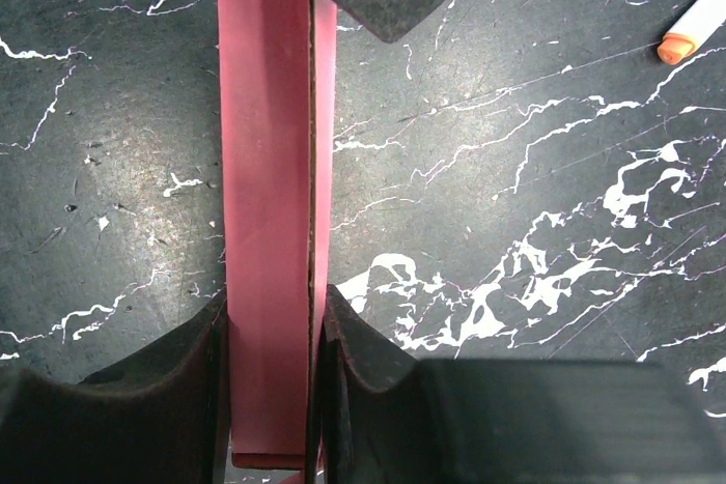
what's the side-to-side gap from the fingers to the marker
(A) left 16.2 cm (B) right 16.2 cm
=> B
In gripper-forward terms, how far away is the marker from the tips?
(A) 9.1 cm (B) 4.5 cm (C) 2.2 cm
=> A
